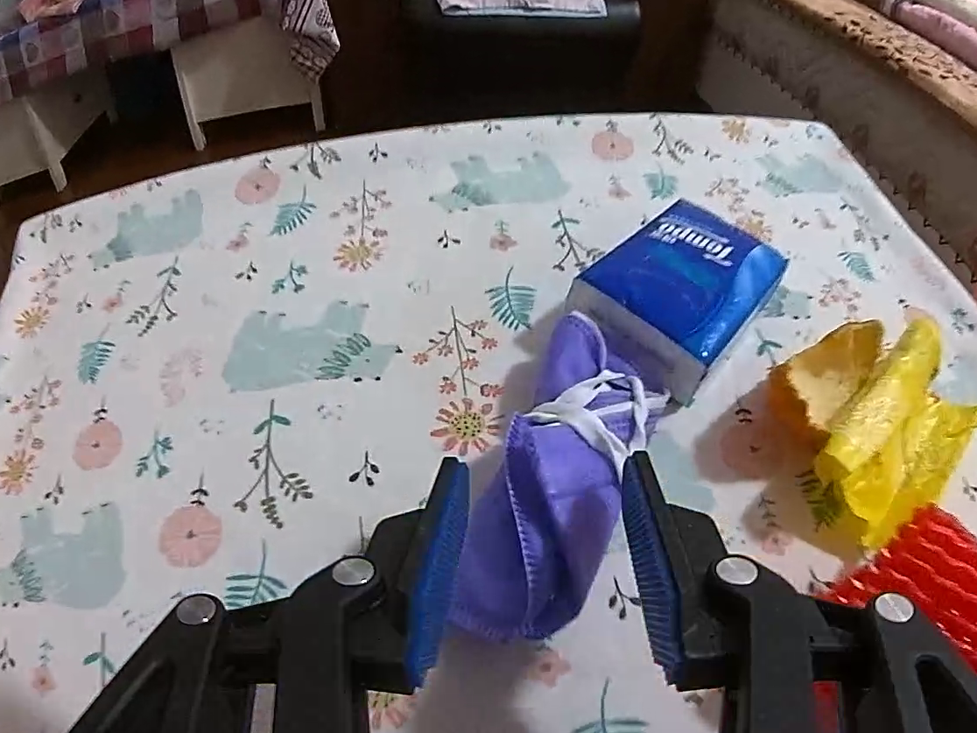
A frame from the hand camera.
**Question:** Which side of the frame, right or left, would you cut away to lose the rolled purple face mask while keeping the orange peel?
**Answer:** left

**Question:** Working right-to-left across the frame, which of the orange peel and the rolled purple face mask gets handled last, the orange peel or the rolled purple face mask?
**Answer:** the rolled purple face mask

